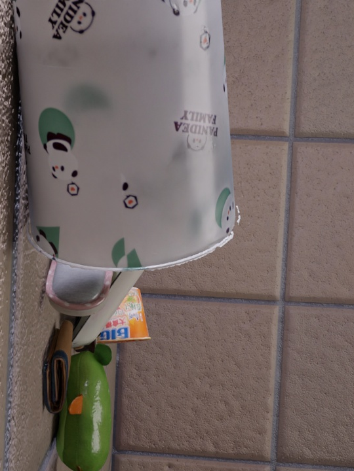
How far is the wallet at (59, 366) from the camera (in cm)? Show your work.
Edge pixels: (65, 319), (53, 413)
Real size ≈ 13.7 cm
Size in pixels = √((65 - 53)² + (413 - 319)²) = 95 px
Focal length ≈ 600 px
Depth = focal length · real size / size in pixels = 600 · 13.7 / 95 = 86.5 cm
